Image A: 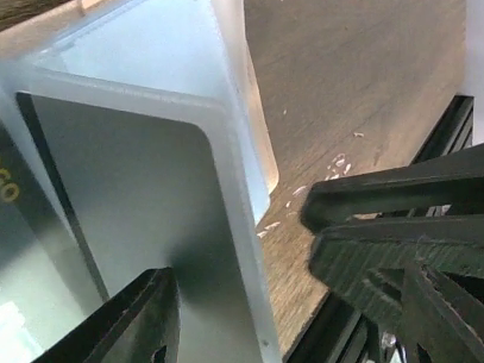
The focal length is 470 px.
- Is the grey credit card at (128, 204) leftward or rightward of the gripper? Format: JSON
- {"answer": "left"}
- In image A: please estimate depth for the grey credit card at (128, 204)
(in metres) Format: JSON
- {"answer_m": 0.088}
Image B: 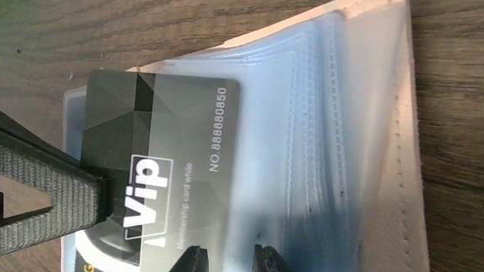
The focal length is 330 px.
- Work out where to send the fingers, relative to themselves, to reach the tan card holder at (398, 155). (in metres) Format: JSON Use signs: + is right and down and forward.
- {"right_m": 0.039, "down_m": -0.037, "forward_m": -0.001}
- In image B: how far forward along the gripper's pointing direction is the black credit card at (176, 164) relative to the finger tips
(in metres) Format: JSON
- {"answer_m": 0.025}
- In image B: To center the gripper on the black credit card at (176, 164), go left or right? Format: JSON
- {"answer": "left"}
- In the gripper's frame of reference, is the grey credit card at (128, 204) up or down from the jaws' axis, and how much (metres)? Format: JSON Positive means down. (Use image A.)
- {"down_m": -0.021}
